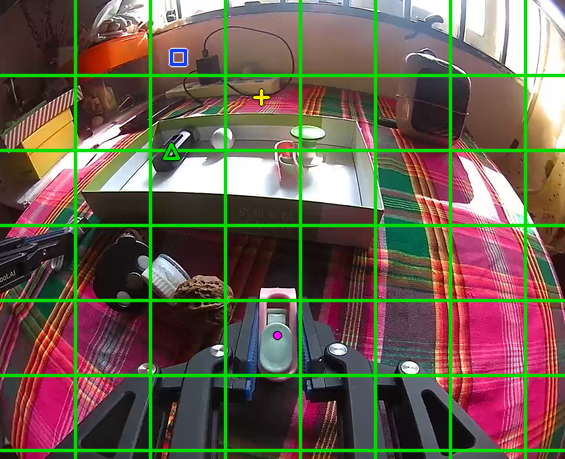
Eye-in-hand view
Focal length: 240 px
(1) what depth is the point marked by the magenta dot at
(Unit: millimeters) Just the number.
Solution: 101
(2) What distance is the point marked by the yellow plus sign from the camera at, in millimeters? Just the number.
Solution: 404
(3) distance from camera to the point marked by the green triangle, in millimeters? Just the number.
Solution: 219
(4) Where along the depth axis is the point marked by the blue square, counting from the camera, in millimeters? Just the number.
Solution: 480
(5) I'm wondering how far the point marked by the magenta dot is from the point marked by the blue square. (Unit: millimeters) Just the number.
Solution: 705
